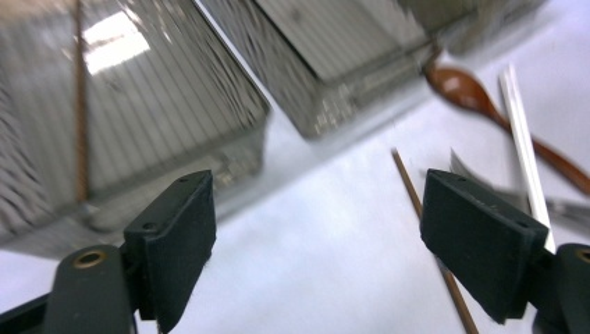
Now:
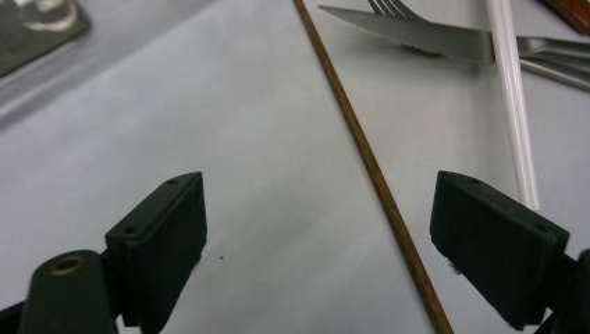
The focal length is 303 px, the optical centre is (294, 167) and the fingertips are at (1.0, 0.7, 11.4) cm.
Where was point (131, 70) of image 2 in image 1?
[288, 197]
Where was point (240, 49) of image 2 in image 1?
[359, 188]
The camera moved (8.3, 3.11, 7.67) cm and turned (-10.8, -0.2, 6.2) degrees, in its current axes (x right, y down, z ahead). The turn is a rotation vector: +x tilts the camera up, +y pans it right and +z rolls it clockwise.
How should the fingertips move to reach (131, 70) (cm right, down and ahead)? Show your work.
Match in image 1: (288, 197)
Lens distortion: small
With the camera's turn undone = (288, 197) rotated by (10.8, 0.2, -6.2) degrees = (289, 140)
Parallax in x = 289 − 131 = 158 px
Pixels from centre = 289 − 294 = -5 px
Depth = (focal length × move right − pixels from centre × move ahead) / parallax = (303 × 8.3 − (-5) × 7.67) / 158 = (2514.9 − (-38.35)) / 158 = 2553.25 / 158 = 16.2 cm
Right of the camera = (x − centre x) × depth / focal length = (131 − 294) × 16.2 / 303 = -8.7 cm
Down from the camera = (y − centre y) × depth / focal length = (70 − 167) × 16.2 / 303 = -5.2 cm
Offset = (right, down, depth) − fingertips = (-8.7, -5.2, 16.2) − (1.0, 0.7, 11.4) = (-9.7, -5.9, 4.8) cm
If I closed now, would that point be between the fingertips? no
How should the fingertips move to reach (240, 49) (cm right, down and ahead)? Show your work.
Match in image 1: (359, 188)
Lens distortion: small
With the camera's turn undone = (359, 188) rotated by (10.8, 0.2, -6.2) degrees = (359, 123)
Parallax in x = 359 − 240 = 119 px
Pixels from centre = 359 − 294 = 65 px
Depth = (focal length × move right − pixels from centre × move ahead) / parallax = (303 × 8.3 − 65 × 7.67) / 119 = (2514.9 − 498.55) / 119 = 2016.35 / 119 = 16.9 cm
Right of the camera = (x − centre x) × depth / focal length = (240 − 294) × 16.9 / 303 = -3.0 cm
Down from the camera = (y − centre y) × depth / focal length = (49 − 167) × 16.9 / 303 = -6.6 cm
Offset = (right, down, depth) − fingertips = (-3.0, -6.6, 16.9) − (1.0, 0.7, 11.4) = (-4.0, -7.3, 5.5) cm
If I closed now, would that point be between the fingertips? no
